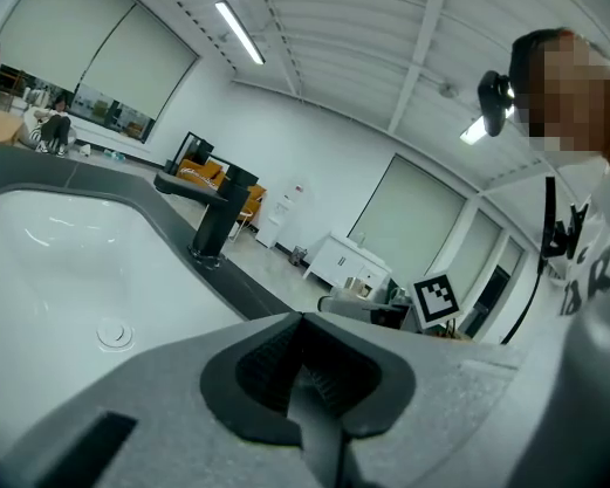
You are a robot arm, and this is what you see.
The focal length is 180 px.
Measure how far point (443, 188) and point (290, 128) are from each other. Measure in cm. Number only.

312.1

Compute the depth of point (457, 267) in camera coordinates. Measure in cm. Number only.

271.3

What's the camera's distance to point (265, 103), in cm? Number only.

311.4

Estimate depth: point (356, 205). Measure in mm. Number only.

2960

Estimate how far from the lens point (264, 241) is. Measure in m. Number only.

2.952

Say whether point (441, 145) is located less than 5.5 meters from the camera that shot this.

yes

